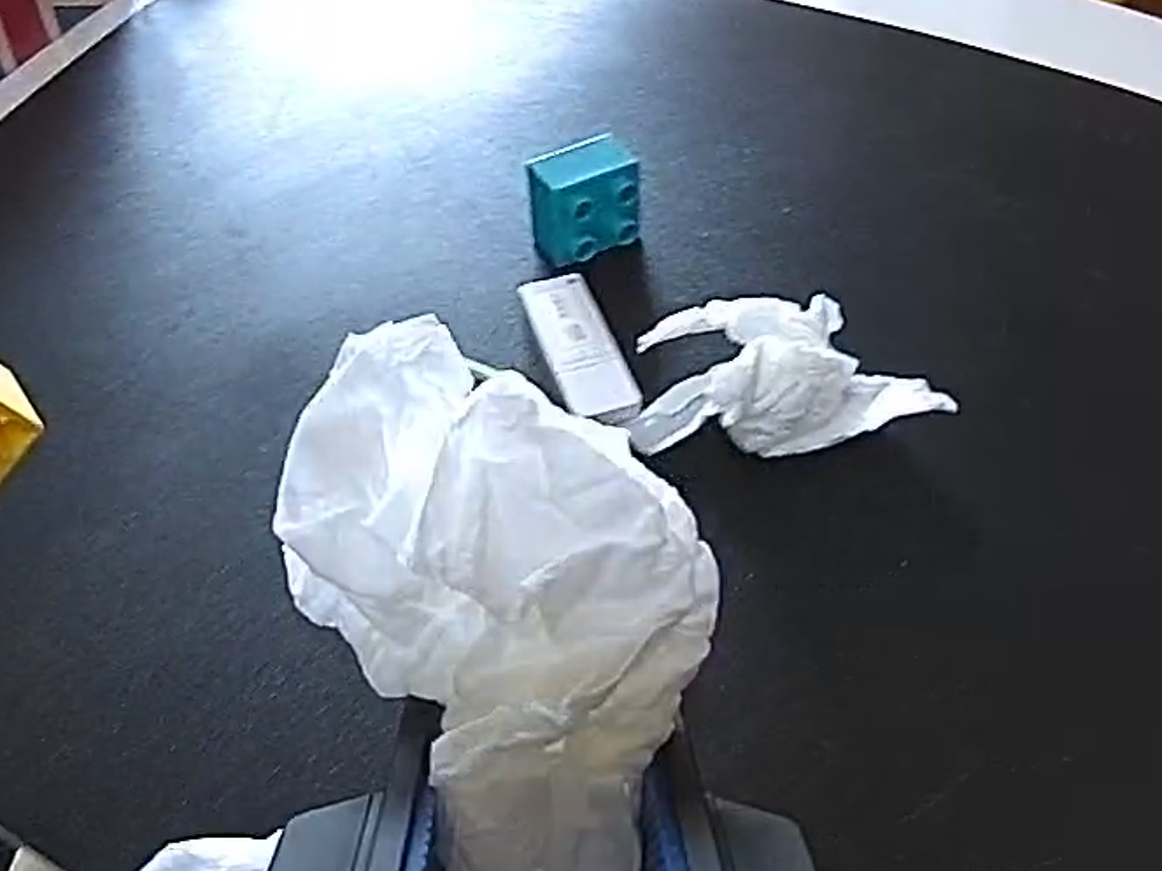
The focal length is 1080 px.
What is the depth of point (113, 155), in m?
0.412
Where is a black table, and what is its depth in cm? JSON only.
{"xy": [1145, 554], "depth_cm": 25.9}
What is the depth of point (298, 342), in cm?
33.0
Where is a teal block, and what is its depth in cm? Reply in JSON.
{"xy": [586, 195], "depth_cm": 32.2}
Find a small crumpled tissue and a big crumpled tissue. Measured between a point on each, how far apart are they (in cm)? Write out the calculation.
Small crumpled tissue: at (779, 375), depth ≈ 27.2 cm
Big crumpled tissue: at (498, 535), depth ≈ 10.3 cm
Gap across the image ≈ 7.3 cm
Depth gap = 27.2 - 10.3 = 16.9 cm
Straight-line distance = √(gap across the image² + depth gap²) = √(7.3² + 16.9²) = 18.4 cm
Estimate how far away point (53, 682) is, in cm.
25.7
